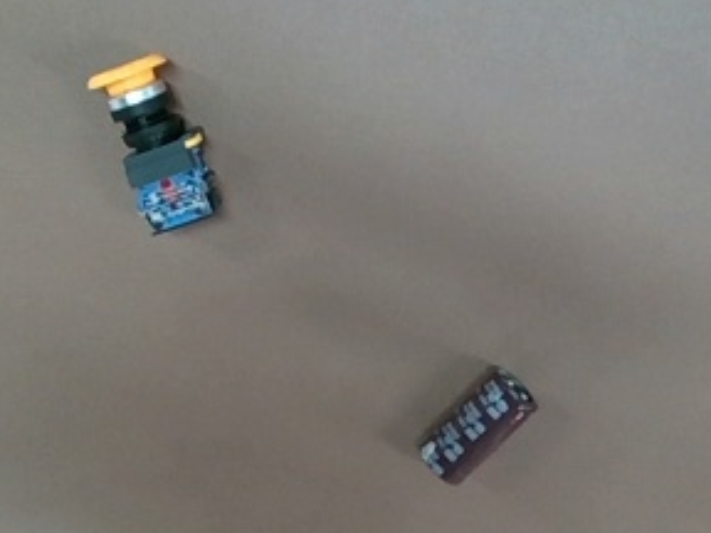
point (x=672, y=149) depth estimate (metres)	0.471
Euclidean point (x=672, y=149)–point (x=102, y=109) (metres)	0.283
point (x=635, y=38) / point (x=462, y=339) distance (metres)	0.170
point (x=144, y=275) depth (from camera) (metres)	0.512
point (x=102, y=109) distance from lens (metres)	0.492
